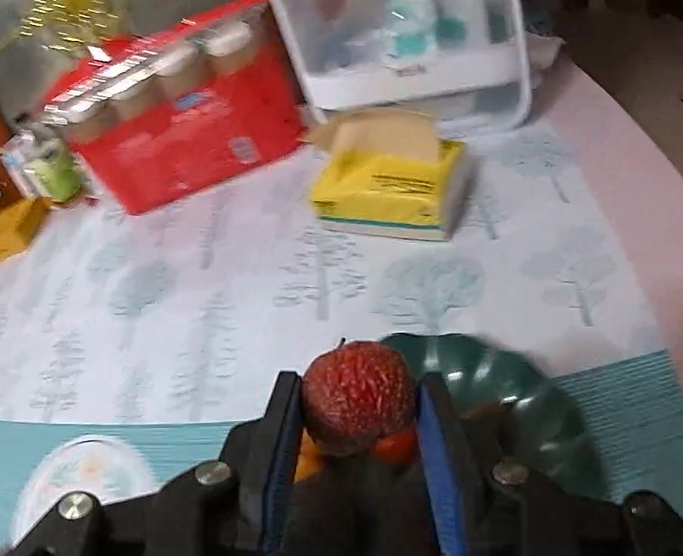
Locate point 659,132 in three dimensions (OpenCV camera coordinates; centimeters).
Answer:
(123.2, -55.5, 141.9)

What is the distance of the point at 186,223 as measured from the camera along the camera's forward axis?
56.8cm

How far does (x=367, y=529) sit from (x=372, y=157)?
0.311 metres

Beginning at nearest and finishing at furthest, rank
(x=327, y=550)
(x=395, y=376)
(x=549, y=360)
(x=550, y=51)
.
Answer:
1. (x=395, y=376)
2. (x=327, y=550)
3. (x=549, y=360)
4. (x=550, y=51)

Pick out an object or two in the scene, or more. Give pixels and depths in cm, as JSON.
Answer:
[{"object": "tissue box", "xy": [388, 186], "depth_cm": 40.5}, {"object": "lychee", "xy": [359, 398], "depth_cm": 11.0}, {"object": "tabletop", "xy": [282, 288], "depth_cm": 44.1}]

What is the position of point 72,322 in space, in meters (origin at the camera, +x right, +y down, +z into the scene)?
(-0.340, 0.058, 0.513)

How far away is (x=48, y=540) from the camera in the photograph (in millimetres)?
58

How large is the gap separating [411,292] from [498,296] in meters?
0.075

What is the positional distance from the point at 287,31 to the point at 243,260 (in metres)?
0.252

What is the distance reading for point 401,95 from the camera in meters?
0.457

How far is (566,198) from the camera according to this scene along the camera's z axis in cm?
40.3

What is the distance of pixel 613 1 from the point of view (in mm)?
2273

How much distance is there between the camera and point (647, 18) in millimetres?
2101

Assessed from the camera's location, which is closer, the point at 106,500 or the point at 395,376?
the point at 395,376

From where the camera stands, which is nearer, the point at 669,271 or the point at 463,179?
the point at 669,271

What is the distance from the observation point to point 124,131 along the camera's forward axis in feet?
1.663

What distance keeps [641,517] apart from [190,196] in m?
0.624

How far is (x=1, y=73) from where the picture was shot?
0.641 metres
